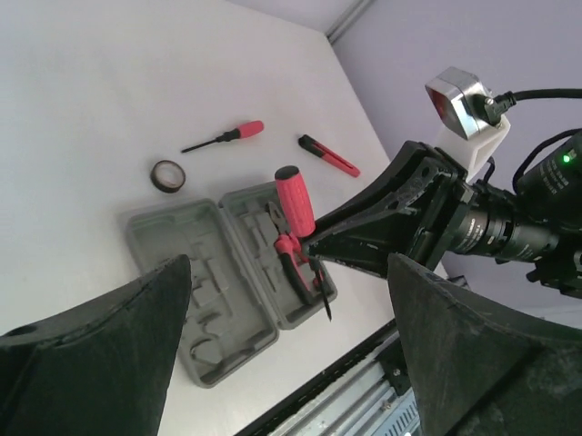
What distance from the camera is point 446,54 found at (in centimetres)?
78.7

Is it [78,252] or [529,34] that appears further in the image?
[529,34]

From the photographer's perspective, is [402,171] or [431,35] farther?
[431,35]

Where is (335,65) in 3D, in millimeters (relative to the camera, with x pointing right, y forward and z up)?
(105, 891, 387)

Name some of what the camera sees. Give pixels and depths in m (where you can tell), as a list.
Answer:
- black ring [167, 174]
- small screwdriver [223, 137]: 0.536 m
- red-handled screwdriver [296, 198]: 0.255 m

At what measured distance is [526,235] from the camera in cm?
27.9

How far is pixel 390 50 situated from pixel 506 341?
939 mm

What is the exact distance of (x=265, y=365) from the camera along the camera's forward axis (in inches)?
17.27

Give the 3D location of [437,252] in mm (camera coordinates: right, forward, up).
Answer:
(109, 266, -26)

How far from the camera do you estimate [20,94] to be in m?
0.385

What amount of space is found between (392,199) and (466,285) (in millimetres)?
694

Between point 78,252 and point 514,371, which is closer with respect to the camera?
point 514,371

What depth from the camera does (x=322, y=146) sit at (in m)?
0.680

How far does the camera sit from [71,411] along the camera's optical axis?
70 mm

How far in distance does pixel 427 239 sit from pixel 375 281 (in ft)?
1.276

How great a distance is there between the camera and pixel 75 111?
0.417 metres

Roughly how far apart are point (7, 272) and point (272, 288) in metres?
0.282

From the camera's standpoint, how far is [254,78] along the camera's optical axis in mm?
659
